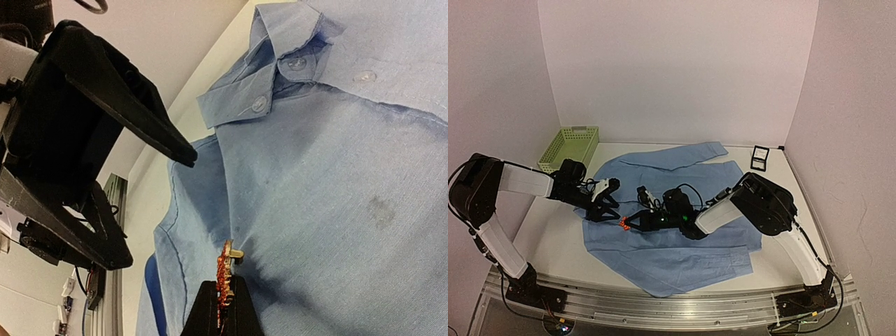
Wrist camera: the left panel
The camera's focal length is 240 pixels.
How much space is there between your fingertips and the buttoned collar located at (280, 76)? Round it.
6 inches
